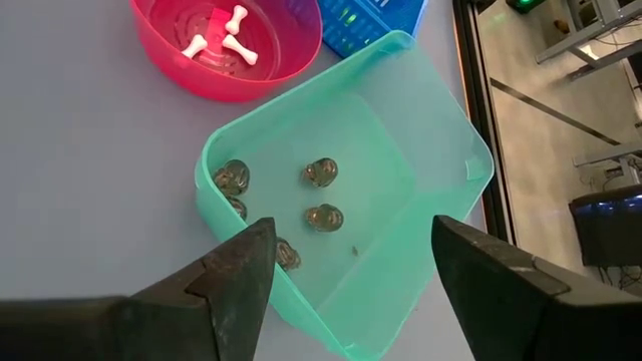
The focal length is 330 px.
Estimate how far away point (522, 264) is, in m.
0.070
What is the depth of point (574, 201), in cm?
220.1
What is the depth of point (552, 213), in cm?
200.8
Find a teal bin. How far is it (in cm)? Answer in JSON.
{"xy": [373, 115], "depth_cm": 28.5}
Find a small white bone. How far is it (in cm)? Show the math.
Position in the image: (231, 43)
Endpoints: (224, 38), (256, 60)
Size in pixels = √((256 − 224)² + (60 − 38)²) = 39 px
Physical size ≈ 2.5 cm
Depth = focal length × physical size ÷ size in pixels = 330 × 2.5 ÷ 39 = 21.2 cm
